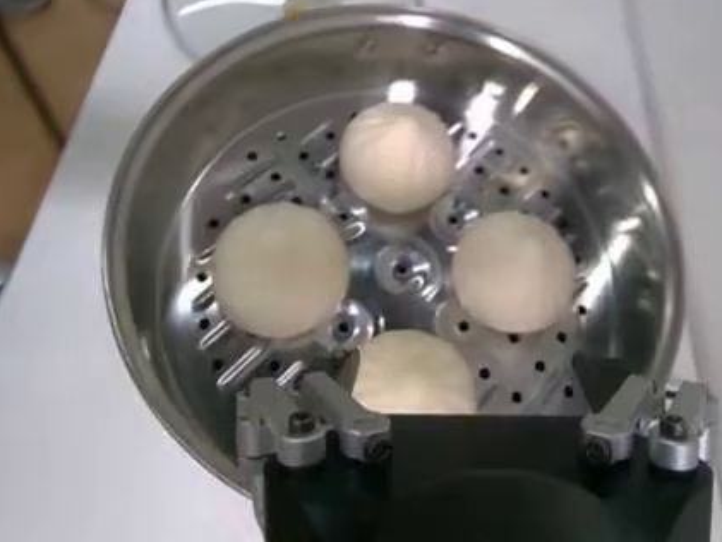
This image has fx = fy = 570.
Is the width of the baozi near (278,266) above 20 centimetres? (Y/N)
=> N.
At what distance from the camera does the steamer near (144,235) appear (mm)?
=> Roughly 292 millimetres.
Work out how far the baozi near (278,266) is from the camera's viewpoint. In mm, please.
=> Roughly 294 millimetres.
